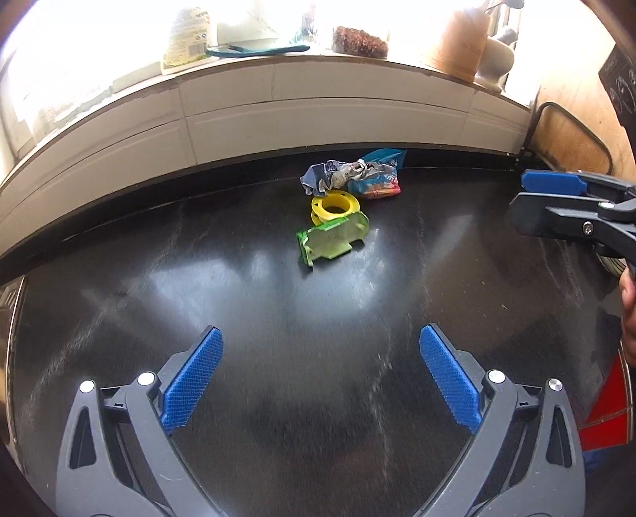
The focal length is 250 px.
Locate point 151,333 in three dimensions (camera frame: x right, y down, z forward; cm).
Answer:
(-16.4, 7.4, 18.9)

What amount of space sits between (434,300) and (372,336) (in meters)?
0.079

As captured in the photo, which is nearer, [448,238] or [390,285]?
[390,285]

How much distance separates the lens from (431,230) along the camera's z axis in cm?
28.6

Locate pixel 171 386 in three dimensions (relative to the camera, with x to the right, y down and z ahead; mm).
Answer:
(-51, 44, 65)

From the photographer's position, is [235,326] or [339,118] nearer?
[235,326]

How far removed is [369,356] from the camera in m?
0.193

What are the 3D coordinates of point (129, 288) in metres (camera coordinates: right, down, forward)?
(-0.216, 0.034, 0.215)

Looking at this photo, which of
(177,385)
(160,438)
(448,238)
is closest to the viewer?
(160,438)

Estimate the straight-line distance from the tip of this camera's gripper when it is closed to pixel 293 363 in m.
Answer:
0.079

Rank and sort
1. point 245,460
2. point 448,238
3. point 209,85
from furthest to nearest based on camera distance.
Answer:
point 448,238, point 209,85, point 245,460

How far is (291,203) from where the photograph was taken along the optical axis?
0.301m

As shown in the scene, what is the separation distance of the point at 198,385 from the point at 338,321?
0.146 meters

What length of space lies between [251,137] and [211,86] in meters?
0.092

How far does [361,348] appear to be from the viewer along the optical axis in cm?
19.7

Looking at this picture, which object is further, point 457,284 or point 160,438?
point 457,284

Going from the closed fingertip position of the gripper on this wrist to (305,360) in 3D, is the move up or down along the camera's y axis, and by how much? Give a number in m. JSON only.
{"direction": "down", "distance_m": 0.050}

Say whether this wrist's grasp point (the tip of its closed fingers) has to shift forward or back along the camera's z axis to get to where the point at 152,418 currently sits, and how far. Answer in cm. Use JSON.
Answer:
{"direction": "back", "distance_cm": 8.4}

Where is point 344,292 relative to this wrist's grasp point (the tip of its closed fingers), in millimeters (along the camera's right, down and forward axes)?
(24, -2, 99)

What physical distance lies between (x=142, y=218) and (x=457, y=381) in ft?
1.261

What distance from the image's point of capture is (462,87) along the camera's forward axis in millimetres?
272

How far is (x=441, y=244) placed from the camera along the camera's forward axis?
272mm

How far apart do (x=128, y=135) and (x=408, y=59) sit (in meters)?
0.425

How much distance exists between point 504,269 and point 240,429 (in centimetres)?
34.6

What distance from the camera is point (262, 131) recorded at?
0.924 feet

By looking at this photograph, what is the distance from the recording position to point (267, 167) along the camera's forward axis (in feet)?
1.020

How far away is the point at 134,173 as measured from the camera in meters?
0.256
